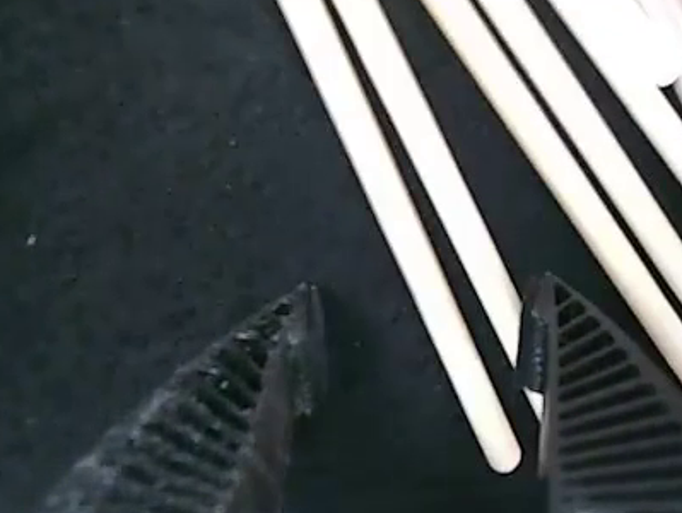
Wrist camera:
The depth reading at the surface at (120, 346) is 123 mm.
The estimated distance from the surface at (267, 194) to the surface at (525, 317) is 45 mm.
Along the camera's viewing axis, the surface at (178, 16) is 117 mm out.
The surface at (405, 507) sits 133 mm from the camera.
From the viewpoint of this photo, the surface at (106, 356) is 123 mm away.
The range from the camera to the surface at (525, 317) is 121 mm.
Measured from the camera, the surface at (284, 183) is 123 mm away.
